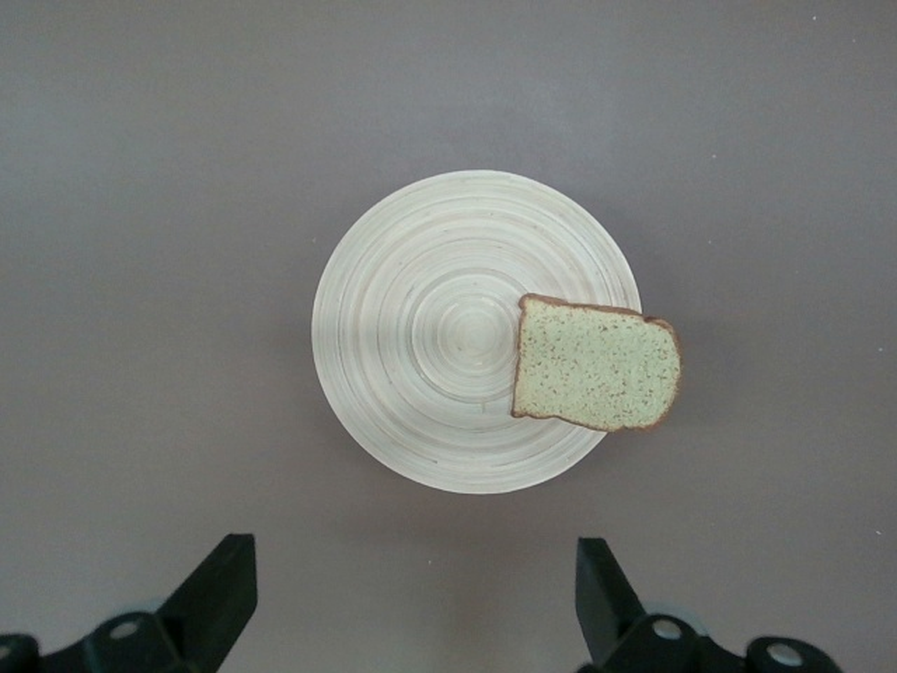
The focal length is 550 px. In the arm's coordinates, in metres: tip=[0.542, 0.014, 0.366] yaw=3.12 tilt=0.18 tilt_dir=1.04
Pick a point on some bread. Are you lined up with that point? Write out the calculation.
Bread: pixel (599, 368)
Spot straight below the gripper: (475, 314)
Error right in the image ≈ 0.109 m
Error up in the image ≈ -0.038 m
Image right, in the arm's axes = (cos(yaw), sin(yaw)) = (cos(3.12), sin(3.12)) = (-1.000, 0.022)
Image up, in the arm's axes = (-sin(yaw), cos(yaw)) = (-0.022, -1.000)
Move = error right · image right + error up · image up = 0.109 · (-1.000, 0.022) + (-0.038) · (-0.022, -1.000) = (-0.108, 0.040) m
Target = tip + move = (0.542, 0.014) + (-0.108, 0.040) = (0.434, 0.054) m
Distance to move = √((-0.108)² + 0.040²) = 0.115 m
Lined up (within 0.02 m)? 0.115 ≥ 0.02, so no
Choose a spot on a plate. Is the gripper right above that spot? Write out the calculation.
Plate: pixel (425, 281)
Spot straight below the gripper: (475, 314)
Error right in the image ≈ -0.046 m
Error up in the image ≈ 0.033 m
Image right, in the arm's axes = (cos(yaw), sin(yaw)) = (cos(3.12), sin(3.12)) = (-1.000, 0.022)
Image up, in the arm's axes = (-sin(yaw), cos(yaw)) = (-0.022, -1.000)
Move = error right · image right + error up · image up = -0.046 · (-1.000, 0.022) + 0.033 · (-0.022, -1.000) = (0.045, -0.034) m
Target = tip + move = (0.542, 0.014) + (0.045, -0.034) = (0.587, -0.020) m
Distance to move = √(0.045² + (-0.034)²) = 0.056 m
Lined up (within 0.02 m)? 0.056 ≥ 0.02, so no
